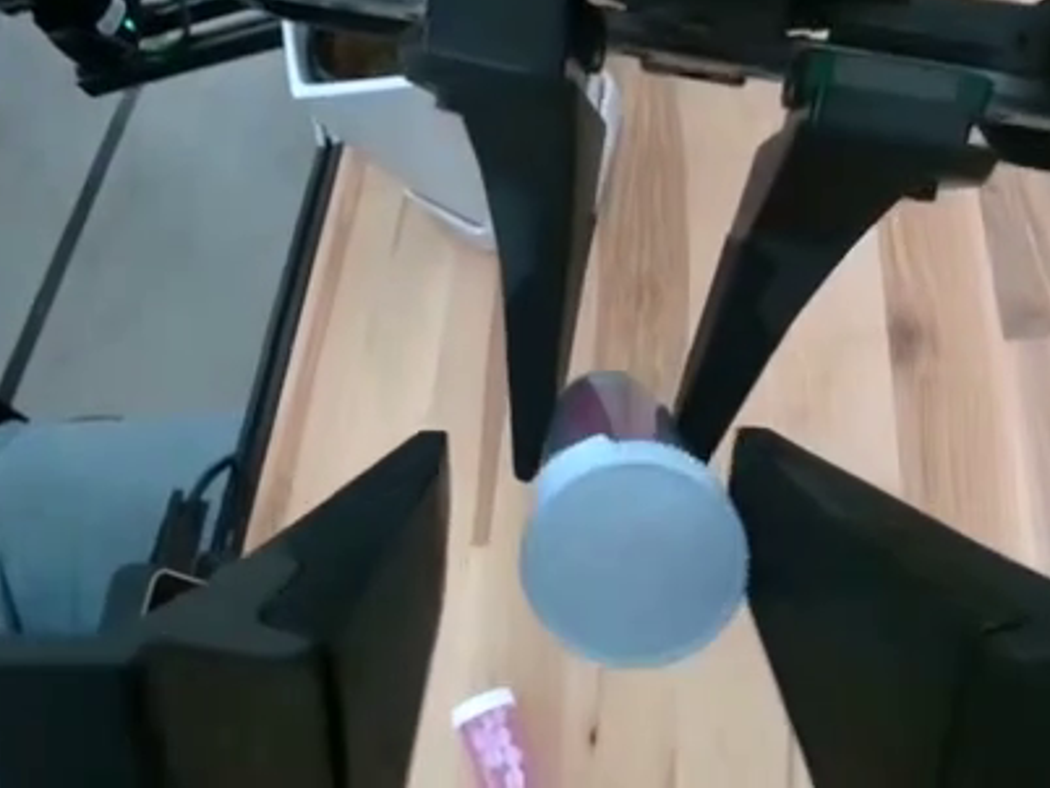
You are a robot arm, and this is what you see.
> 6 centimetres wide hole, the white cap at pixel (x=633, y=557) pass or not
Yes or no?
Yes.
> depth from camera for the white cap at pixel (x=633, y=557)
3.8 inches.
